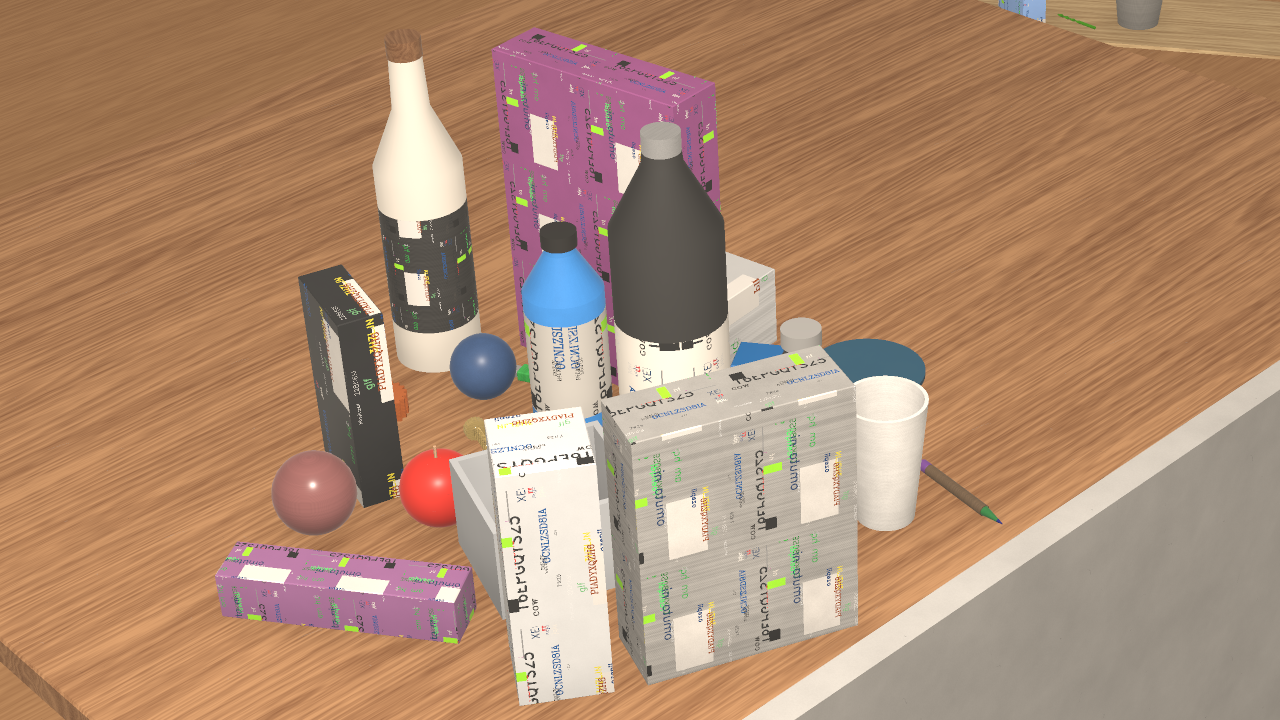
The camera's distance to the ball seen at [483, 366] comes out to 1.95 m.
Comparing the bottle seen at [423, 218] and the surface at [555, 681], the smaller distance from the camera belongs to the surface at [555, 681].
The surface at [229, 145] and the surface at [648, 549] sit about 1.01 m from each other.
